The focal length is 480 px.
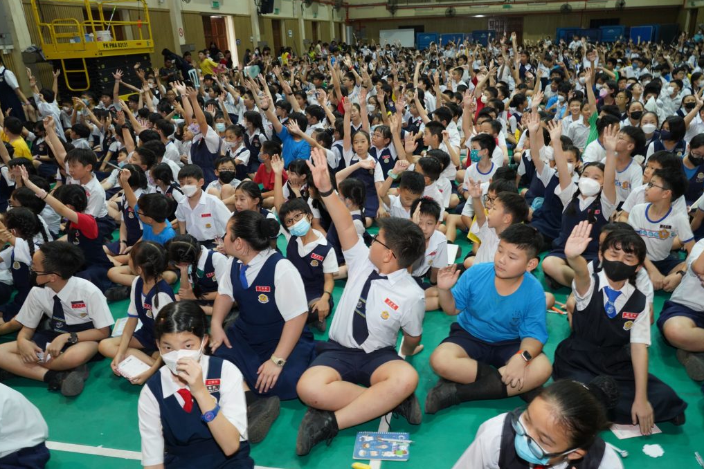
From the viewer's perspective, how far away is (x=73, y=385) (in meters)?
3.29

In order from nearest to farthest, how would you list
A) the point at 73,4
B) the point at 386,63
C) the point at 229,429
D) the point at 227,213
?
1. the point at 229,429
2. the point at 227,213
3. the point at 73,4
4. the point at 386,63

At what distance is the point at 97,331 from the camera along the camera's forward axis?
3.47 m

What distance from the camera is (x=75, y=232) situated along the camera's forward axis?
450 centimetres

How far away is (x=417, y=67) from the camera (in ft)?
31.4

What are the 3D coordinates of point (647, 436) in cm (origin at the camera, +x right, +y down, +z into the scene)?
(166, 114, 271)

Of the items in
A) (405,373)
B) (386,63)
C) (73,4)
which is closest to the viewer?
(405,373)

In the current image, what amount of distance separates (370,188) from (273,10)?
18.5 metres

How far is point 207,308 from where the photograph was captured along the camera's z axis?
3.99m

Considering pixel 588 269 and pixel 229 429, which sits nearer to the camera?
pixel 229 429

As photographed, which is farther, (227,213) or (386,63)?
(386,63)

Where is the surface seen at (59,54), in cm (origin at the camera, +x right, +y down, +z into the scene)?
(-658, -405, 1073)

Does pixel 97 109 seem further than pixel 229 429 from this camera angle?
Yes

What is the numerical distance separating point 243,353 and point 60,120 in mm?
8775

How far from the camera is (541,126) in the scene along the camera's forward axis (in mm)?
4966

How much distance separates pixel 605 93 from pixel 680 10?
2507 cm

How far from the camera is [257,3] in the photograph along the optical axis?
65.4ft

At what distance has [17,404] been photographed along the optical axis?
91.3 inches

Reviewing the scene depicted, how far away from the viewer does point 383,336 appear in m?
2.87

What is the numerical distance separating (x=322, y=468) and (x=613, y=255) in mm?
2010

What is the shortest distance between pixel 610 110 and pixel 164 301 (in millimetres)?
6125

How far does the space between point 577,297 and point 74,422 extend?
3.26 meters

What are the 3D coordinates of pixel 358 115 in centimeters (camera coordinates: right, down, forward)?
(10, -188, 754)
